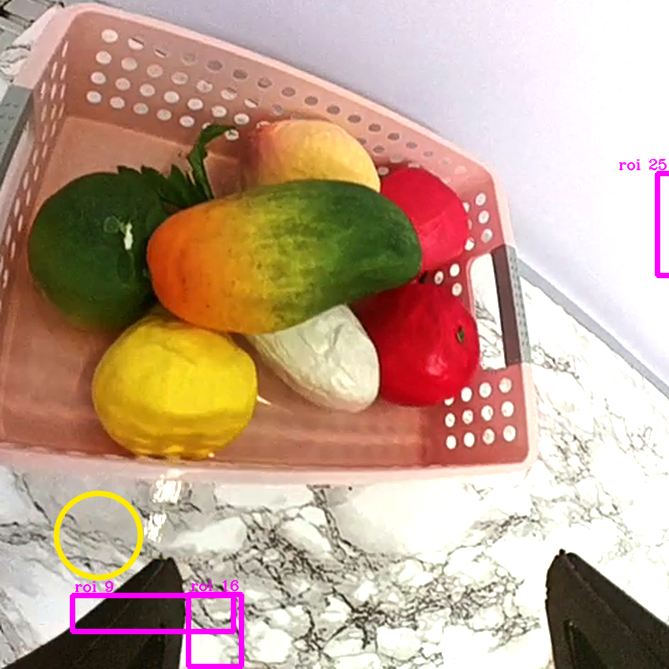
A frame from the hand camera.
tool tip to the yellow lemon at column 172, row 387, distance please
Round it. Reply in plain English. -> The straight-line distance between the gripper tips and the yellow lemon at column 172, row 387 is 12 cm.
